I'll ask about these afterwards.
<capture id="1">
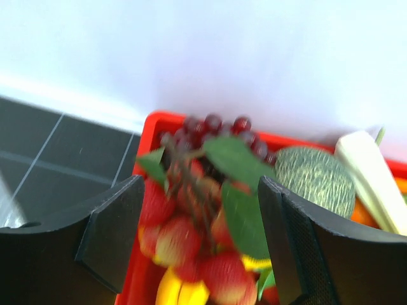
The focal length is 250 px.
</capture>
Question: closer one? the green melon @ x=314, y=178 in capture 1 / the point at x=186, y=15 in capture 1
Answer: the point at x=186, y=15 in capture 1

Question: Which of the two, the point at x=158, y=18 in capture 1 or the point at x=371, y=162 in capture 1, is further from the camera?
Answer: the point at x=371, y=162 in capture 1

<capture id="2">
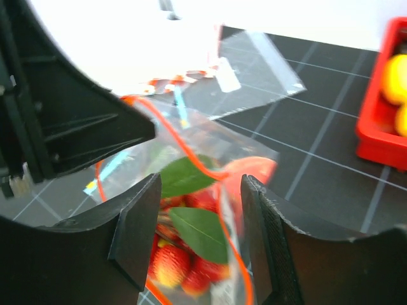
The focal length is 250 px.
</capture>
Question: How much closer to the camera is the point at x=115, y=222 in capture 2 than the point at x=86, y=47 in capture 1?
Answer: 20.3 centimeters

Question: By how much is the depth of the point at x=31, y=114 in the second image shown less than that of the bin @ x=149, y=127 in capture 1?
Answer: 17.8 centimeters

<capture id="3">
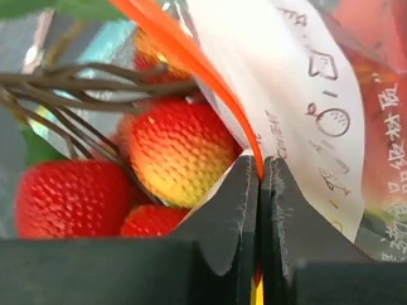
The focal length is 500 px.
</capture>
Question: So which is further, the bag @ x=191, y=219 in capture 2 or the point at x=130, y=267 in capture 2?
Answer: the bag @ x=191, y=219 in capture 2

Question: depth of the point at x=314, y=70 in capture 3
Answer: 13.8 centimeters

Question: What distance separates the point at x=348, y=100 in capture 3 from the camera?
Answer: 14.1 centimeters

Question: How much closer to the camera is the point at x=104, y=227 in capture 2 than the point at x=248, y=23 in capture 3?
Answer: 6.8 centimeters

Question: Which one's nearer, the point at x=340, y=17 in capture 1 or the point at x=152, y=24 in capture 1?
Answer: the point at x=340, y=17 in capture 1

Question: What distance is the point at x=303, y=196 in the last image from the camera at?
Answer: 10.8 centimeters

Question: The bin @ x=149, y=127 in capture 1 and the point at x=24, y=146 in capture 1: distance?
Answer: 17.5 centimeters

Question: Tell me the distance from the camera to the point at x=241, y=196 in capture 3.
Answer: 10.7 centimeters

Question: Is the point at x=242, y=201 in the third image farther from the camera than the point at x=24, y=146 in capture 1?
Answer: no

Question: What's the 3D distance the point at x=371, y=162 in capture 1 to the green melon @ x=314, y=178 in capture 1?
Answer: 8.7 centimeters

